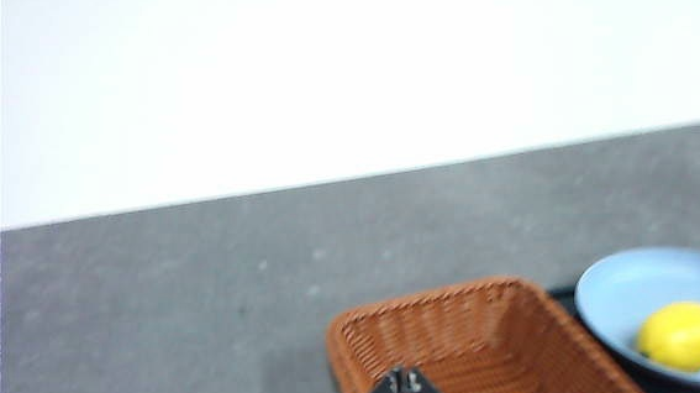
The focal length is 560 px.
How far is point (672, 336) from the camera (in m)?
0.465
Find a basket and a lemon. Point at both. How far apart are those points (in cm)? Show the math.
Basket: pixel (482, 347), depth ≈ 50.6 cm
Lemon: pixel (680, 334), depth ≈ 46.4 cm
Difference in the image plane ≈ 15.8 cm
Depth difference = 50.6 − 46.4 = 4.2 cm
Distance = √(difference in the image plane² + depth difference²) = √(15.8² + 4.2²) = 16.3 cm
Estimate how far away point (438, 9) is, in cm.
72.6
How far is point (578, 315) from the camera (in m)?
0.547
